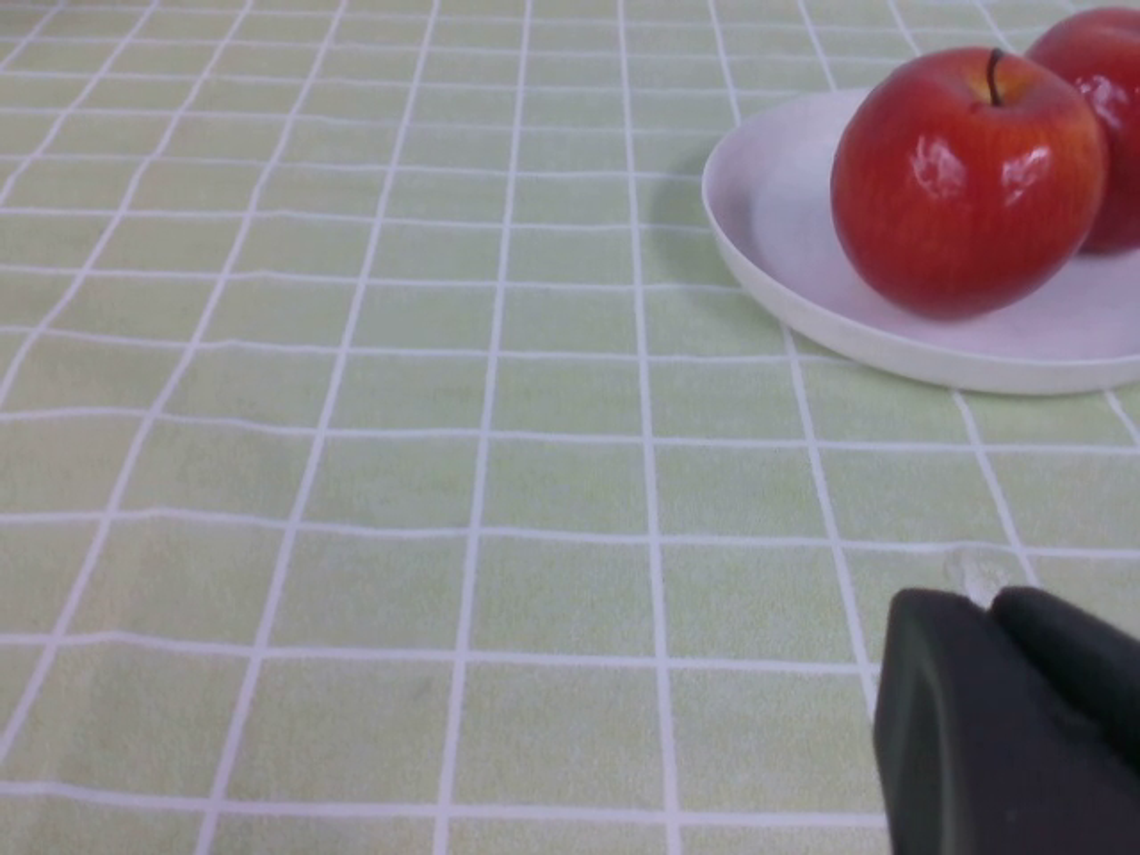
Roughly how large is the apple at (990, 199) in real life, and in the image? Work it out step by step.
True span ≈ 7.7 cm
Edge pixels: (858, 111), (1073, 254)
Apparent span = √((1073 - 858)² + (254 - 111)²) = 258 px
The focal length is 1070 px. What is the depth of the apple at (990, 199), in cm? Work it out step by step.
Depth = focal length × true span / apparent span = 1070 × 7.7 / 258 = 31.9 cm
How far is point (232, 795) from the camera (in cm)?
23.1
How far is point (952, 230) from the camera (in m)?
0.316
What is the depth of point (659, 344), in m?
0.352
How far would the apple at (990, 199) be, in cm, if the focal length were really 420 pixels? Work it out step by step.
Depth = focal length × true span / apparent span = 420 × 7.7 / 258 = 12.5 cm
